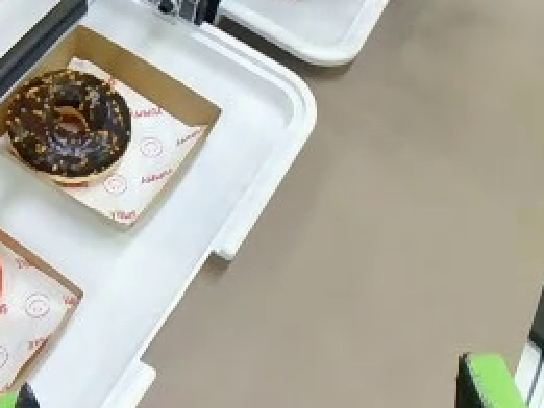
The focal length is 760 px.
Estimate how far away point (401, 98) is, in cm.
66.6
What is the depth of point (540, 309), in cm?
73.4
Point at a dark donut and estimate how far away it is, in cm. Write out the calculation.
Location: (69, 125)
Edge pixels: (7, 124), (130, 124)
Size in pixels = 130 - 7 = 123 px
Physical size ≈ 9.1 cm
Depth = focal length * physical size / size in pixels = 760 * 9.1 / 123 = 56.2 cm
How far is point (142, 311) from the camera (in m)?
0.51
